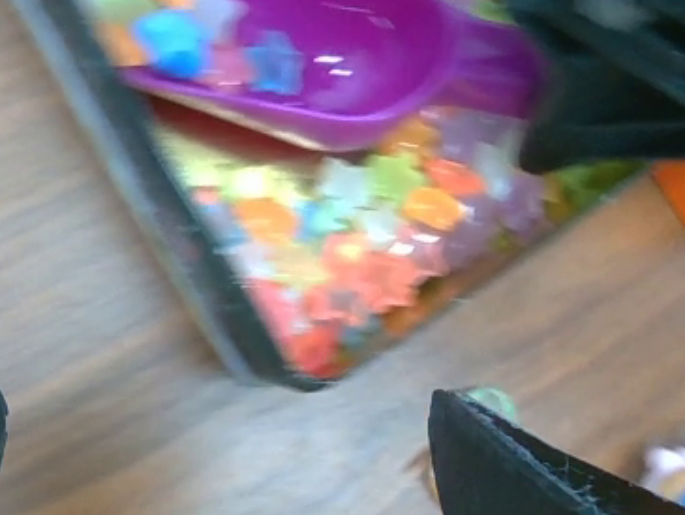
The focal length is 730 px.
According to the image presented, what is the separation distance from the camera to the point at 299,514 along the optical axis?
24.6 cm

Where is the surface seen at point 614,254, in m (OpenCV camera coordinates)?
(0.112, -0.001, 0.317)

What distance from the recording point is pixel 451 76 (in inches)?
9.28

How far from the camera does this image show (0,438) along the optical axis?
5.48 inches

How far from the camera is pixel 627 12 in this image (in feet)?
0.505

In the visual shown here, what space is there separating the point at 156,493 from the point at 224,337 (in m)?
0.055

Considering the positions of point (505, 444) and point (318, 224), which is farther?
point (318, 224)

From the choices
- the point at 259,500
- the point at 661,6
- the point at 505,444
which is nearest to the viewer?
the point at 505,444

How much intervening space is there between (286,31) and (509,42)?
0.071 m

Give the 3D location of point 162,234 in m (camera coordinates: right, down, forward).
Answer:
(-0.057, -0.007, 0.227)

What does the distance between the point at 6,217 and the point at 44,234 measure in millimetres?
13

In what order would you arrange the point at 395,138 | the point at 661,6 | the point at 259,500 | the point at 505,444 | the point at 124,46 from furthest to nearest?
the point at 395,138
the point at 259,500
the point at 124,46
the point at 661,6
the point at 505,444

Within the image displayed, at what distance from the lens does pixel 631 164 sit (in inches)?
11.06

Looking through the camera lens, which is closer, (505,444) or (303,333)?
(505,444)

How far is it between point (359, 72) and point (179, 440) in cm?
13.5

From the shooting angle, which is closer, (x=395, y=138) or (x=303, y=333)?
(x=303, y=333)

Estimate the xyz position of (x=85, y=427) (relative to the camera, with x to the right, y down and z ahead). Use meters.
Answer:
(-0.081, 0.054, 0.222)

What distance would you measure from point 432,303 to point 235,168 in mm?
83

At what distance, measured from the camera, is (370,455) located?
0.259 m

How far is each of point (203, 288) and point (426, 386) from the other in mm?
98

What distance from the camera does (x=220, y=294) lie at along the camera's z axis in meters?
0.212

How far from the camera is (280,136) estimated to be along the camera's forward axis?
0.240 m

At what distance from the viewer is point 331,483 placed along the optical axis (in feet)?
0.827
